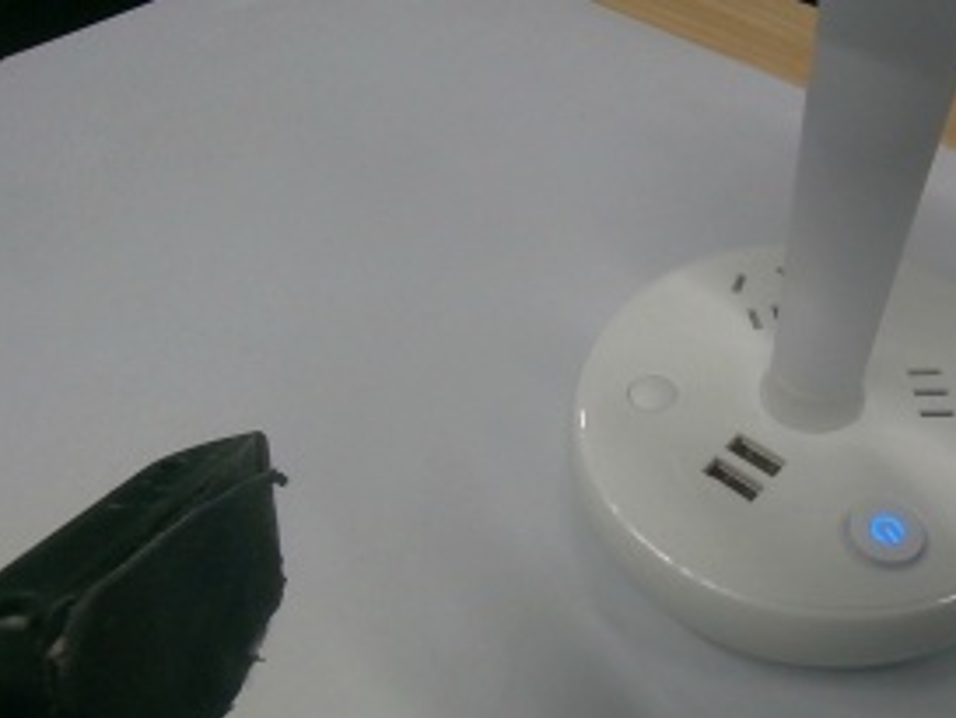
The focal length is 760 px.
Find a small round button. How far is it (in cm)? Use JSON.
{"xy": [884, 523], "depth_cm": 16.0}
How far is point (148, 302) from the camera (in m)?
0.278
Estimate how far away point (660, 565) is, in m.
0.164
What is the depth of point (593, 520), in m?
0.181
